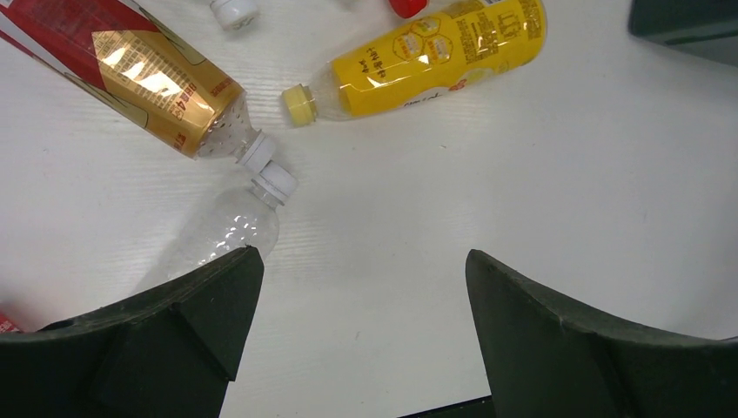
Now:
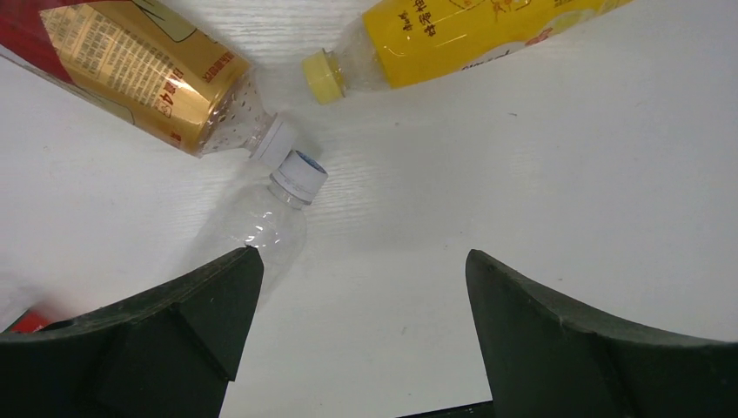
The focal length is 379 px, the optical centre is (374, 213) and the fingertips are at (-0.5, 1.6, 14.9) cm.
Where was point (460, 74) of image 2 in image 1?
[402, 112]
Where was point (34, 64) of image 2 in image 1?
[74, 71]
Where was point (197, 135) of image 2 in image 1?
[200, 136]
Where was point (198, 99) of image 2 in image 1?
[205, 108]
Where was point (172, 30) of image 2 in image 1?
[190, 56]
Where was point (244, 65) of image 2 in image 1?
[240, 89]
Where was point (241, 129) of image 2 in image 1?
[234, 136]
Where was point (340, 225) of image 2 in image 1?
[305, 232]
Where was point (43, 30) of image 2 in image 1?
[92, 46]
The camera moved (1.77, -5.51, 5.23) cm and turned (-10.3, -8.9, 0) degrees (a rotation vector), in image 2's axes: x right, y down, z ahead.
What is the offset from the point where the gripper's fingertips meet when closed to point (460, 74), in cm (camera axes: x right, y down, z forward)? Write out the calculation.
In image 1: (402, 112)
Lens distortion: small
Corrected for the turn = (402, 112) rotated by (10.3, 8.9, 0) degrees = (467, 31)
Disparity in y = 31 - 74 = -43 px
Pixels from centre = 31 - 213 = -182 px
Depth = (focal length × move down - pixels from centre × move ahead) / disparity = (379 × (-5.51) - (-182) × 5.23) / (-43) = (-2088.29 - (-951.86)) / (-43) = -1136.43 / (-43) = 26.4 cm
Right of the camera = (x - centre x) × depth / focal length = (460 - 374) × 26.4 / 379 = 6.0 cm
Down from the camera = (y - centre y) × depth / focal length = (74 - 213) × 26.4 / 379 = -9.7 cm
From the fingertips = (right, down, depth) - fingertips = (6.0, -9.7, 26.4) - (-0.5, 1.6, 14.9) = (6.5, -11.3, 11.5) cm
Is that point where the fingertips would close? no
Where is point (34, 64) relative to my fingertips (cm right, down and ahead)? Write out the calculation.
In image 1: (74, 71)
Lens distortion: small
Corrected for the turn = (74, 71) rotated by (10.3, 8.9, 0) degrees = (140, 7)
Disparity in x = 140 - 34 = 106 px
Pixels from centre = 140 - 374 = -234 px
Depth = (focal length × move right - pixels from centre × move ahead) / disparity = (379 × 1.77 - (-234) × 5.23) / 106 = (670.83 - (-1223.82)) / 106 = 1894.65 / 106 = 17.9 cm
Right of the camera ≈ -16.3 cm
Down from the camera ≈ -7.1 cm
From the fingertips = (right, down, depth) - fingertips = (-16.3, -7.1, 17.9) - (-0.5, 1.6, 14.9) = (-15.8, -8.7, 3.0) cm
Is that point where the fingertips would close? no
